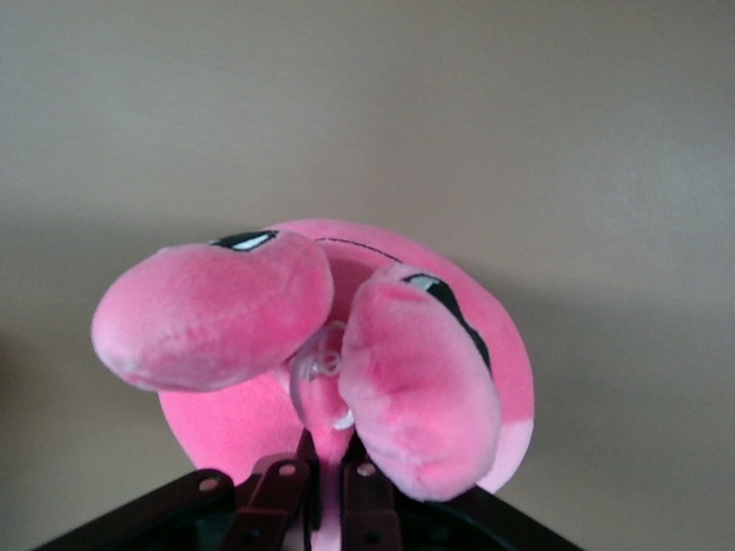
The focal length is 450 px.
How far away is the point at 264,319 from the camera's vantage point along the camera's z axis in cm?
10.5

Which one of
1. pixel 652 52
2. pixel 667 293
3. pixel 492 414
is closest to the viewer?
pixel 492 414

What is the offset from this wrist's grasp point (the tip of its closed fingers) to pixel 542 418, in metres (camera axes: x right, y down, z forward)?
(0.136, 0.043, 0.157)

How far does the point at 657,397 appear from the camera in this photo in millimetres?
317

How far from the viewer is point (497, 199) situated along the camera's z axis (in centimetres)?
29.8

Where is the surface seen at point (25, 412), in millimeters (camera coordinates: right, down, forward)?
(-257, 101, 329)

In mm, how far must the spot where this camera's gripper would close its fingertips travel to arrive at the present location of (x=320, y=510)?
40

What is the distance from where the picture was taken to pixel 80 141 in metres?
0.298

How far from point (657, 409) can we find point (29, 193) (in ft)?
1.540

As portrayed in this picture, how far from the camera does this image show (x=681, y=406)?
31.8 centimetres

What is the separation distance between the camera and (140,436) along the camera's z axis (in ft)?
1.082

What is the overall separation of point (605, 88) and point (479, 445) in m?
0.280

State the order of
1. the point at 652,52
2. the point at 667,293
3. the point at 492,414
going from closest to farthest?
the point at 492,414, the point at 652,52, the point at 667,293

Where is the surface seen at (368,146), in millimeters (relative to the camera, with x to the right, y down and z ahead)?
(-2, -87, 295)

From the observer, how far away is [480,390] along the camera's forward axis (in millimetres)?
100

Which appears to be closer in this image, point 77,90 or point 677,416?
point 77,90

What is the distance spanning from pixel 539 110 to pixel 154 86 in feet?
0.833

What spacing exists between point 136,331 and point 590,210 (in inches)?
11.43

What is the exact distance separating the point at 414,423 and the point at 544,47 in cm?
27.9

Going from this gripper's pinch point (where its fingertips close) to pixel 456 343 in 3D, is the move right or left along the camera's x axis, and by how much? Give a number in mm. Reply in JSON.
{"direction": "right", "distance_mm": 31}

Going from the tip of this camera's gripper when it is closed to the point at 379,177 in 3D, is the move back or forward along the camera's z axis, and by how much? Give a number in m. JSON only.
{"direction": "forward", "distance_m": 0.134}

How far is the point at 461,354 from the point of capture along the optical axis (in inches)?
4.07

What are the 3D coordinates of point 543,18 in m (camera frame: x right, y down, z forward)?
(0.111, -0.165, 0.281)

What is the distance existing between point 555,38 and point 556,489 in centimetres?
31.6

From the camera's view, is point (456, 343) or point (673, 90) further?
point (673, 90)

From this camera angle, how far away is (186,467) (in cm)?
33.3

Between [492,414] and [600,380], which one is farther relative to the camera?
[600,380]
